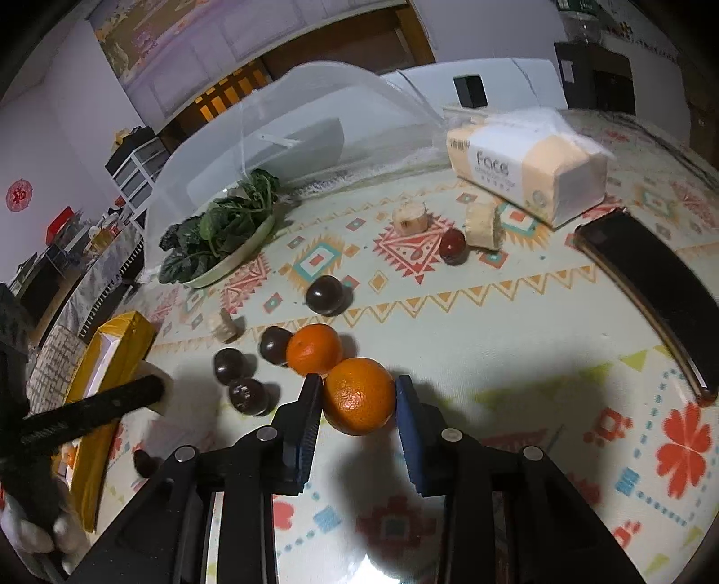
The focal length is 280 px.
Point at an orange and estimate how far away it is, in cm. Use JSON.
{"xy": [358, 404], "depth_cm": 10.5}
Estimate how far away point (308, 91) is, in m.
0.328
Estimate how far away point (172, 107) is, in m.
0.953
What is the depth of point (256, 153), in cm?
40.3
